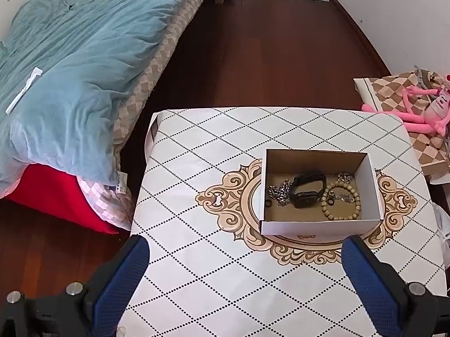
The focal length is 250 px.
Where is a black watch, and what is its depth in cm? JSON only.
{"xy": [307, 198], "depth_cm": 38.4}
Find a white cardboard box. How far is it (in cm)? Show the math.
Pixel: (280, 164)
Edges: (320, 241), (324, 150)
Size in pixels = √((324 − 320)² + (241 − 150)²) = 91 px
Real size ≈ 14.8 cm
Distance from the camera = focal length × real size / size in pixels = 250 × 14.8 / 91 = 40.7 cm
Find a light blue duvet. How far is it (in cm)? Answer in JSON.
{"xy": [90, 29], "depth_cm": 61.9}
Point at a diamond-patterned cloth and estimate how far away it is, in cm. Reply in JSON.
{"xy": [246, 329], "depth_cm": 30.5}
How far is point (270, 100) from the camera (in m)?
1.19
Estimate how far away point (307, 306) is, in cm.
31.8
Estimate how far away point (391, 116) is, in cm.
50.9
